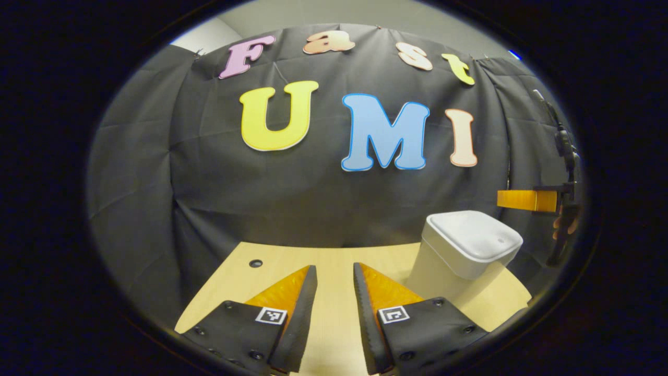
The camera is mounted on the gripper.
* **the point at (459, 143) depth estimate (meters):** 0.575
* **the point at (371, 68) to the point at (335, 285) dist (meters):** 0.953
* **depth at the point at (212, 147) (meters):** 0.550
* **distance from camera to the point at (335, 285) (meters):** 0.477
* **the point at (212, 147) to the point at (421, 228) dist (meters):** 1.023
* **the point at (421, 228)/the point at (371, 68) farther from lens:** point at (421, 228)
